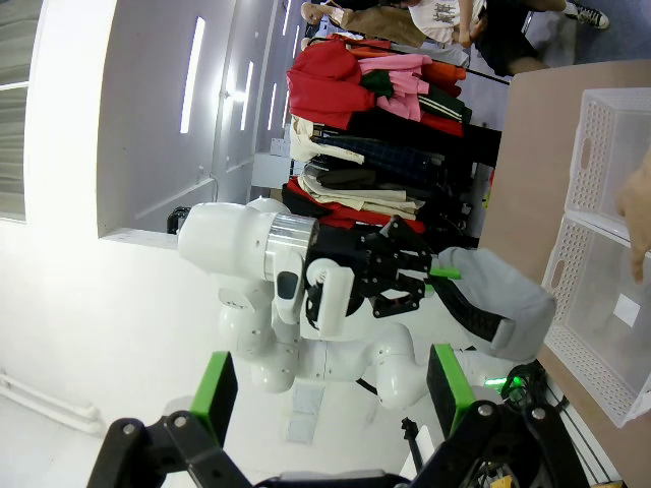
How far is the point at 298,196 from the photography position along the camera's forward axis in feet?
6.757

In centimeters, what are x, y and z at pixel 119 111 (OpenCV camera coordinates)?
(-123.5, -82.9, 184.7)

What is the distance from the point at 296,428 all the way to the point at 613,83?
2.449m

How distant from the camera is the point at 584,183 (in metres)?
0.501

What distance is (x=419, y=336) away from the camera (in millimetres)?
2076

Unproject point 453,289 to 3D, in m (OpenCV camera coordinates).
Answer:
(0.138, 0.042, 0.388)

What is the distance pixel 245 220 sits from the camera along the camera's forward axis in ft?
1.400

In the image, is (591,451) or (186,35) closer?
(591,451)

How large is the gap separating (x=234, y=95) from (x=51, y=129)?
274.5 cm

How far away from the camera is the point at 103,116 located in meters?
1.692

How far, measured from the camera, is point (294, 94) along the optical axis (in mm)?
1814

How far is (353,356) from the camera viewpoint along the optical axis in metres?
0.911

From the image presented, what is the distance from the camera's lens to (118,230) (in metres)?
2.043

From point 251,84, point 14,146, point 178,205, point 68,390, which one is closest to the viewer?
point 14,146

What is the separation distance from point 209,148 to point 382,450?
3.267 meters

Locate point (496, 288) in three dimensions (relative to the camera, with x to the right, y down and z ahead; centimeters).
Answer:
(18.5, 4.1, 37.2)

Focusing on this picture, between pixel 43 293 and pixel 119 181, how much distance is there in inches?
35.36

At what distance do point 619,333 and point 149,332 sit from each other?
216.9cm

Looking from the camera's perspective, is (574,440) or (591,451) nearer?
(591,451)

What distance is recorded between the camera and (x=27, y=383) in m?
2.030

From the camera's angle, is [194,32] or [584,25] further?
[194,32]

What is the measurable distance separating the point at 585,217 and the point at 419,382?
1.860 ft

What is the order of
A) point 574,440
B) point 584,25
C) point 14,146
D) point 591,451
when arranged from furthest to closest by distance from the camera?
point 14,146
point 584,25
point 574,440
point 591,451
